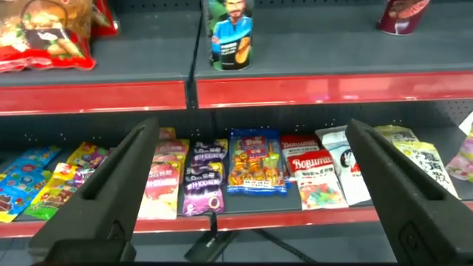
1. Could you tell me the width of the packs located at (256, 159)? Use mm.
Something like 148 millimetres.
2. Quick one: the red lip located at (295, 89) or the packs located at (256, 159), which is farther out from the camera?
The packs lies farther out.
